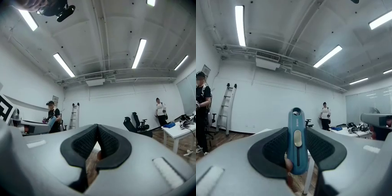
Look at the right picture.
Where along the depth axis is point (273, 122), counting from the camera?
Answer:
7.29 m
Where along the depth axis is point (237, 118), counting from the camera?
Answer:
6.18 m
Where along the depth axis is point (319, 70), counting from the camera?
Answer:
8.61 m
